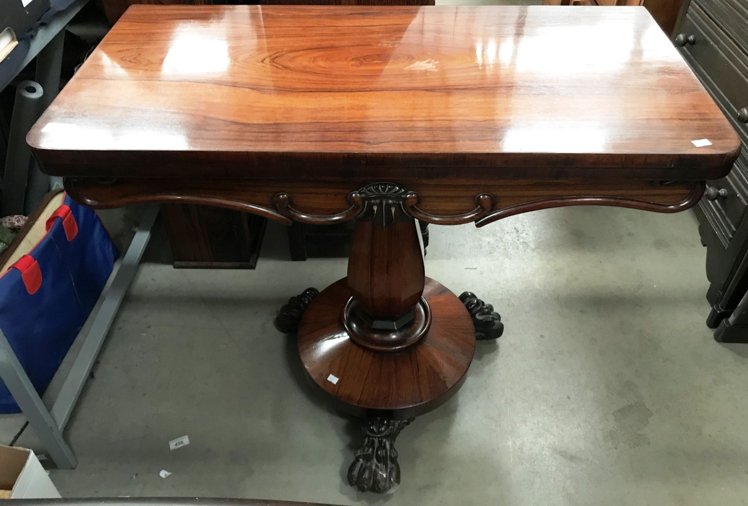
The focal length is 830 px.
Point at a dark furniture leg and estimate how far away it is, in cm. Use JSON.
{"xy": [387, 336], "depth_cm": 173.9}
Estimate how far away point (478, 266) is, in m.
2.12
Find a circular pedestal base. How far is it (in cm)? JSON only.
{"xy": [387, 369], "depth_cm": 171.7}
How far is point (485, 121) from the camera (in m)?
1.29
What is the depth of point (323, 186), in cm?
131.4
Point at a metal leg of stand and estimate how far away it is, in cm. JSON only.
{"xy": [103, 320], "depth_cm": 186.4}
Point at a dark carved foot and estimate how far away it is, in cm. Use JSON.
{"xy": [377, 457], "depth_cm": 162.4}
